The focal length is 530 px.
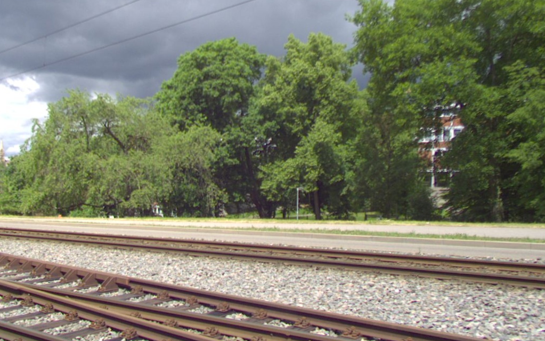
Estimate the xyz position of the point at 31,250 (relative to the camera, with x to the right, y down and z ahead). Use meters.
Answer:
(-6.50, 2.10, 13.53)

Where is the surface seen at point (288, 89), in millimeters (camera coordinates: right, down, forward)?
(1220, -6681, 46589)

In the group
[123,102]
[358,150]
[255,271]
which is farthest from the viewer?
[358,150]

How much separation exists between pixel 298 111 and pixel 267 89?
10.8 feet

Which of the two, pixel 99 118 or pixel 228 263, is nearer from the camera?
pixel 228 263

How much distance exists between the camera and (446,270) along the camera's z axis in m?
8.92

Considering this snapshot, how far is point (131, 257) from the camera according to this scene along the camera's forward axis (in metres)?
11.9

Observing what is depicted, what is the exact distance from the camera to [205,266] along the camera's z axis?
1049 cm

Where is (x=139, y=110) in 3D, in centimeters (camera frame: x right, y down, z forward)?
(-1002, -442, 3936)

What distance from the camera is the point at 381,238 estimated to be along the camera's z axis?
1605 centimetres

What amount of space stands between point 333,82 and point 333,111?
2595 mm

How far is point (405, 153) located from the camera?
43.7 metres

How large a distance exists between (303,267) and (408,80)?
3094 cm

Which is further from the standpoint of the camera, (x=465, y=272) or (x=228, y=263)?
(x=228, y=263)

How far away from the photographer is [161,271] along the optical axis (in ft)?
32.1

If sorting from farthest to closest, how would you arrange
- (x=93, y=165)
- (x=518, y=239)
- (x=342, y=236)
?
1. (x=93, y=165)
2. (x=342, y=236)
3. (x=518, y=239)

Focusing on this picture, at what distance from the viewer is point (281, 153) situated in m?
52.0

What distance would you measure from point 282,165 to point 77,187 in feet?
58.1

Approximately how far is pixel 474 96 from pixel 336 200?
14.4 metres

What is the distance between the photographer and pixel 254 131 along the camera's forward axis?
45.8m

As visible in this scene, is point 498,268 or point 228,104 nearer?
point 498,268

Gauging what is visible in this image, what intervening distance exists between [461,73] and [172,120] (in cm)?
2463

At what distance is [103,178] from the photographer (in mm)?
35482
